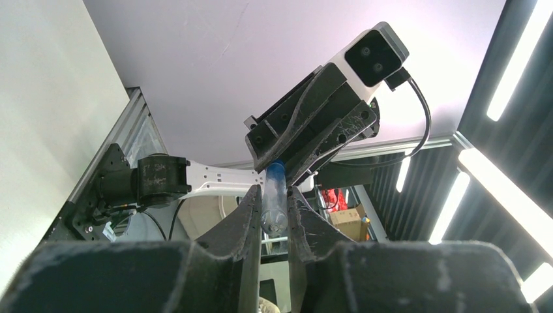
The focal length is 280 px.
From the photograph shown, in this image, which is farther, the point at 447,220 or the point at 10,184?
the point at 447,220

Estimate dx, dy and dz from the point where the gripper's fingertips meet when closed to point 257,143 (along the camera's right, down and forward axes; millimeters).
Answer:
(-16, -30, 91)

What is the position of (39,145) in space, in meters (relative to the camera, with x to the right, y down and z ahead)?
(-0.324, -0.016, 0.376)

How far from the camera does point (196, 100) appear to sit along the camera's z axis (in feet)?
2.441

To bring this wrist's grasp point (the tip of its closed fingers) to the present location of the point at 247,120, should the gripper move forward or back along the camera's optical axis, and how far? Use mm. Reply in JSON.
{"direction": "forward", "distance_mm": 114}

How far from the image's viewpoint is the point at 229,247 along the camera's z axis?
7.0 cm

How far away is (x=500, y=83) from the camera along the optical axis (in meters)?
1.847

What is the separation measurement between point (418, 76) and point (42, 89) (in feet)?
2.710

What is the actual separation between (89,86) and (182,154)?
37.7cm

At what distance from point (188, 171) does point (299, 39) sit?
41.4 cm

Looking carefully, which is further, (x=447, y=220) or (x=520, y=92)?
(x=447, y=220)

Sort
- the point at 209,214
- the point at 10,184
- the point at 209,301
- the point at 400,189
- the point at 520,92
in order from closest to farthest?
the point at 209,301 < the point at 10,184 < the point at 209,214 < the point at 520,92 < the point at 400,189

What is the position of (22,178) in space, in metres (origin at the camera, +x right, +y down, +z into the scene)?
(-0.317, 0.026, 0.344)

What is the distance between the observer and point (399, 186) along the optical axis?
385.6 cm

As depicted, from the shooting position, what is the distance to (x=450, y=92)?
2.673ft

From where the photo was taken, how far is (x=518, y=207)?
62.4 cm

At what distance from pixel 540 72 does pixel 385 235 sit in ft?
9.969

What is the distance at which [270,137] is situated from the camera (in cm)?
24.1

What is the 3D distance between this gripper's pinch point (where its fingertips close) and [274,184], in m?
0.004

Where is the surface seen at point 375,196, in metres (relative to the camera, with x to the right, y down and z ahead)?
(1.590, 0.635, 4.572)

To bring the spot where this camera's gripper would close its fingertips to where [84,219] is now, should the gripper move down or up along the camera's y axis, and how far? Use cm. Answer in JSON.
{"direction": "down", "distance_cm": 7.8}

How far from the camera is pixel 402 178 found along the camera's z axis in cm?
375.1

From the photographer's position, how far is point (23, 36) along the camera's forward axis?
0.374 meters

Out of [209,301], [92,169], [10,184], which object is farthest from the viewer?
[92,169]

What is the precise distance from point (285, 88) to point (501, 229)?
2.575 meters

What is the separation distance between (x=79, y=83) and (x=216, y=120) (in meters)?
0.358

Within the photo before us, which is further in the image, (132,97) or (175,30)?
(132,97)
